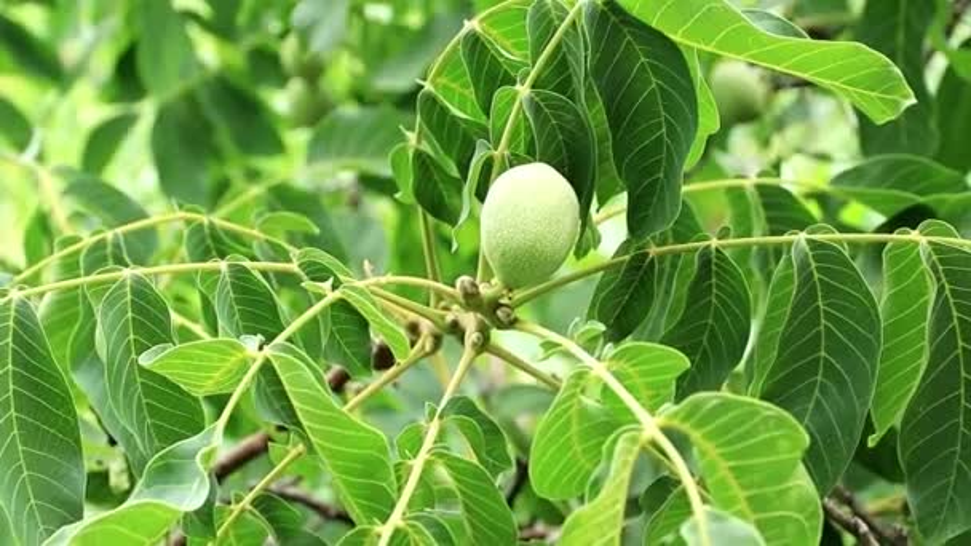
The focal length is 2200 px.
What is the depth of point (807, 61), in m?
0.794
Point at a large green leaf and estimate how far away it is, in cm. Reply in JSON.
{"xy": [828, 356], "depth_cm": 82.6}
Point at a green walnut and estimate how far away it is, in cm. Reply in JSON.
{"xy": [529, 224], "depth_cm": 81.5}
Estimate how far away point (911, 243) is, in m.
0.839
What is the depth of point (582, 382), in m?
0.763
